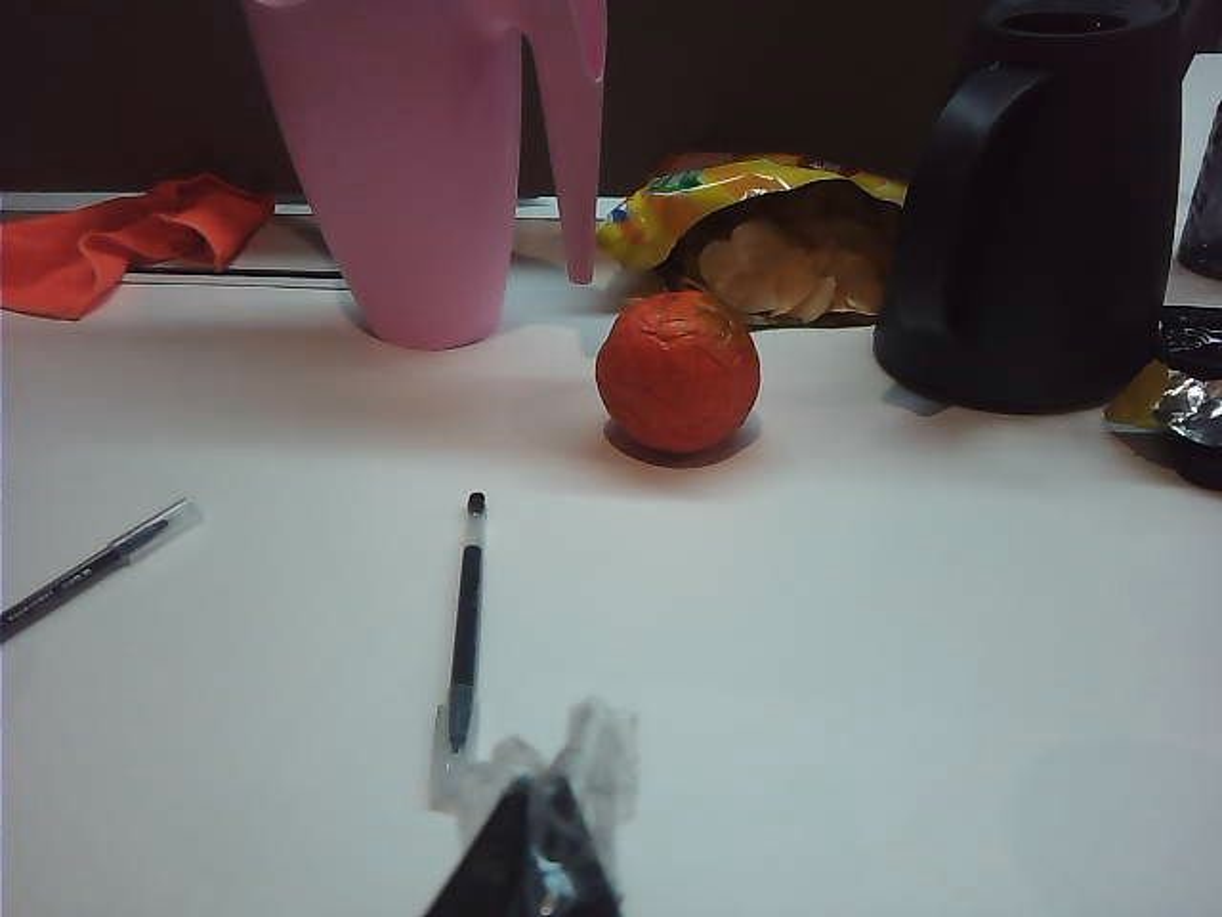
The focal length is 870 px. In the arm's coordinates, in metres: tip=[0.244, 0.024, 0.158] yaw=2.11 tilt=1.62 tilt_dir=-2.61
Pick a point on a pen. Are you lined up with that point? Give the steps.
Pen: at (463, 619)
Where the gripper would land, going straight down: below the image
Gap right in the image ≈ -0.056 m
Gap up in the image ≈ 0.177 m
Image right, in the arm's axes = (cos(yaw), sin(yaw)) = (cos(2.11), sin(2.11)) = (-0.513, 0.858)
Image up, in the arm's axes = (-sin(yaw), cos(yaw)) = (-0.858, -0.513)
Move = gap right × image right + gap up × image up = -0.056 × (-0.513, 0.858) + 0.177 × (-0.858, -0.513) = (-0.123, -0.139) m
Goal = tip + move = (0.244, 0.024) + (-0.123, -0.139) = (0.121, -0.115) m
Distance to move = √((-0.123)² + (-0.139)²) = 0.186 m
Lined up (within 0.02 m)? 0.186 ≥ 0.02, so no
